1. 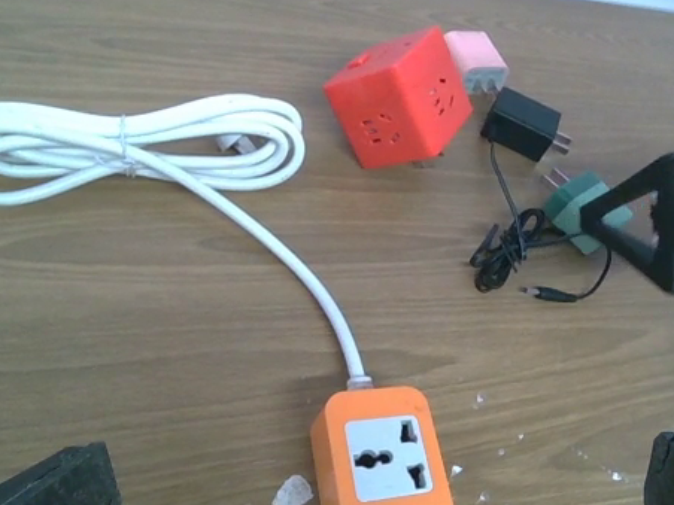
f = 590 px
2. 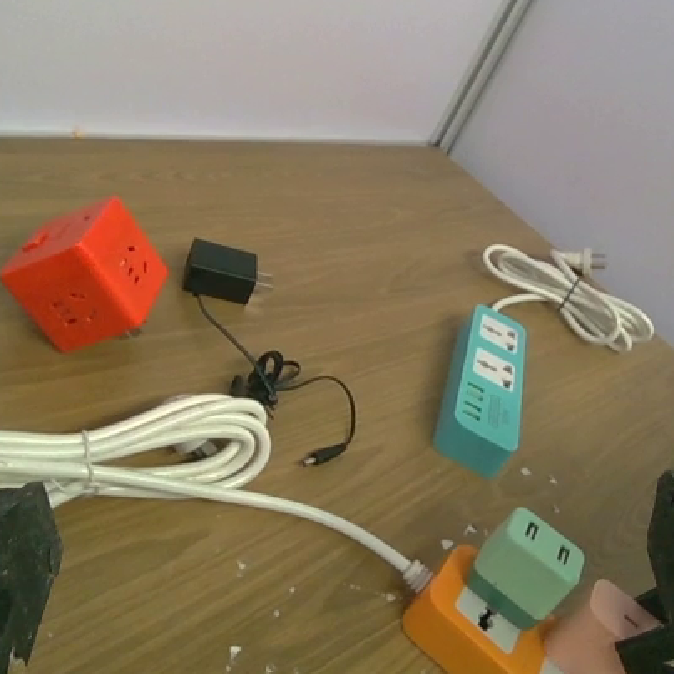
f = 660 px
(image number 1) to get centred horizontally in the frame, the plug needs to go left.
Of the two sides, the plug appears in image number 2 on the left.
